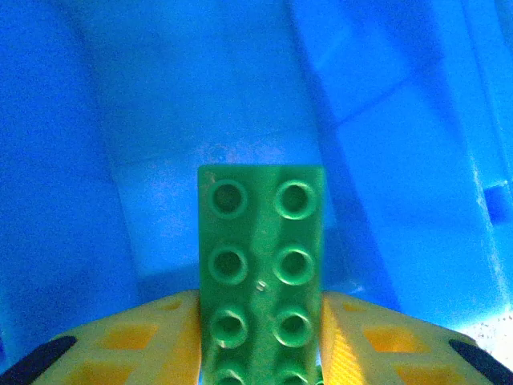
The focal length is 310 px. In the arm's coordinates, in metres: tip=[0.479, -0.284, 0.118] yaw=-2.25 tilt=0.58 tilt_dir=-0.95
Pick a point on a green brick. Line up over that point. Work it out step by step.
Green brick: pixel (260, 212)
Going straight down, the gripper lands at: (260, 306)
Offset right in the image ≈ -0.003 m
Offset up in the image ≈ 0.028 m
Image right, in the arm's axes = (cos(yaw), sin(yaw)) = (cos(-2.25), sin(-2.25)) = (-0.628, -0.778)
Image up, in the arm's axes = (-sin(yaw), cos(yaw)) = (0.778, -0.628)
Move = offset right × image right + offset up × image up = -0.003 × (-0.628, -0.778) + 0.028 × (0.778, -0.628) = (0.024, -0.015) m
Goal = tip + move = (0.479, -0.284) + (0.024, -0.015) = (0.503, -0.299) m
Distance to move = √(0.024² + (-0.015)²) = 0.028 m
Lined up before moving (within 0.02 m)? 0.028 ≥ 0.02, so no
